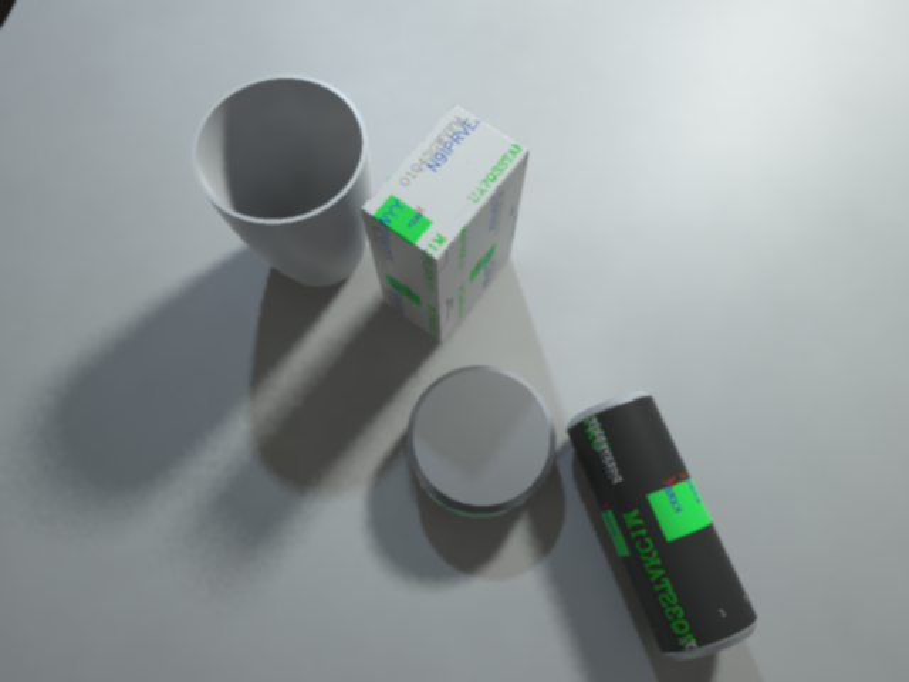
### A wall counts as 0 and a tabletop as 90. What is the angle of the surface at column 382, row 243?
around 0°

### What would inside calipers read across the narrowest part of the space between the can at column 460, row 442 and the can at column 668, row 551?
around 0.7 centimeters

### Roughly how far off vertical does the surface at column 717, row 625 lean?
around 86°

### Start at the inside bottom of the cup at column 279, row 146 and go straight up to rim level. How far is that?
around 11.1 centimeters

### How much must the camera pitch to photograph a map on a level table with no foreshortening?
around 19°

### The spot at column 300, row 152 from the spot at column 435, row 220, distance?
around 13.9 centimeters

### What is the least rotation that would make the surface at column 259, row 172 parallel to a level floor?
around 82°

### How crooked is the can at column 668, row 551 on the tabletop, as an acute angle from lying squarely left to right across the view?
around 70°

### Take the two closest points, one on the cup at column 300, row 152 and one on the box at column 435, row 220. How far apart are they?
around 1.5 centimeters

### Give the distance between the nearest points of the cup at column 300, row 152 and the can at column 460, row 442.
around 9.1 centimeters

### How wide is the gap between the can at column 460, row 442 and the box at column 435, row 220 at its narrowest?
around 2.8 centimeters

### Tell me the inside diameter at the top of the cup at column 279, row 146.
around 8.5 centimeters

